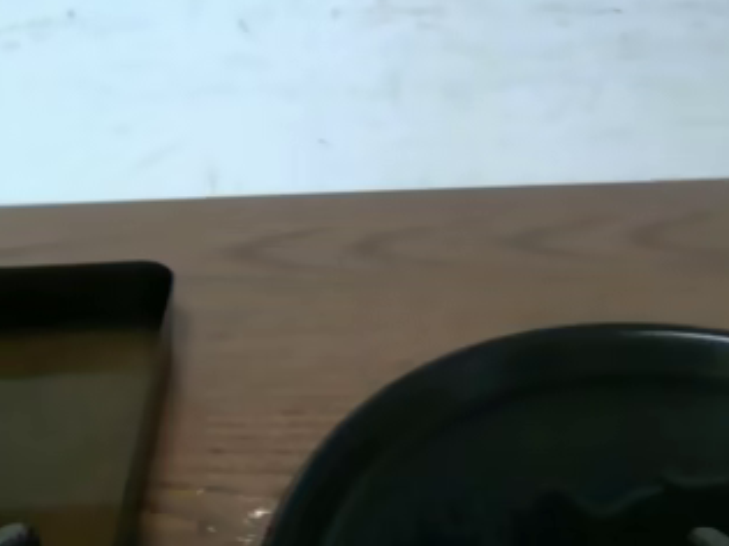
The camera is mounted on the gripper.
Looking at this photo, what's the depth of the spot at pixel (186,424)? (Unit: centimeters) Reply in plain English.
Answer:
Looking through the camera, the spot at pixel (186,424) is about 36.6 centimeters away.
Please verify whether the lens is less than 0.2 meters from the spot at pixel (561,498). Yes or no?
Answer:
no
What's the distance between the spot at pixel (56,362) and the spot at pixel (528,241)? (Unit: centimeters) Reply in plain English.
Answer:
The direct distance between the spot at pixel (56,362) and the spot at pixel (528,241) works out to 32.1 centimeters.
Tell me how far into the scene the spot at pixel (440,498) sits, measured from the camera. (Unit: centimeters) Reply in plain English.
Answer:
In camera coordinates, the spot at pixel (440,498) has a depth of 31.9 centimeters.
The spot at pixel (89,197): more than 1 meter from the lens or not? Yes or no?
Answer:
no
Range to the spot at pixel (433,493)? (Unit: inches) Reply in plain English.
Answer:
The spot at pixel (433,493) lies at roughly 12.7 inches from the camera.
